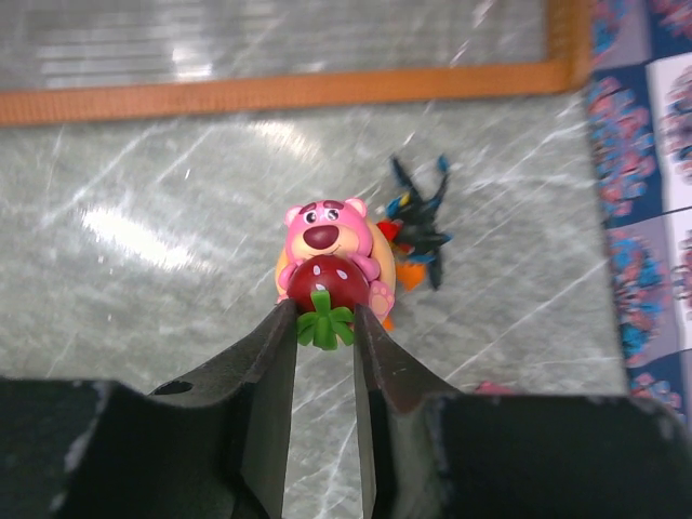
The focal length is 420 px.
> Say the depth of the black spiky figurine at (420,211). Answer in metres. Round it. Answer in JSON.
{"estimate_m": 0.26}
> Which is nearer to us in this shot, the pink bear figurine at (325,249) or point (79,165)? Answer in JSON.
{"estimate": "pink bear figurine at (325,249)"}
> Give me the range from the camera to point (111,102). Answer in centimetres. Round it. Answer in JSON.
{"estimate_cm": 27}
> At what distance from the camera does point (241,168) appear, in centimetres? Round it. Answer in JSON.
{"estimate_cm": 31}
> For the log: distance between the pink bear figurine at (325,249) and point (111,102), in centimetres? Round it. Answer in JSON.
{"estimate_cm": 20}
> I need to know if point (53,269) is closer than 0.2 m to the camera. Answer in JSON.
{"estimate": false}
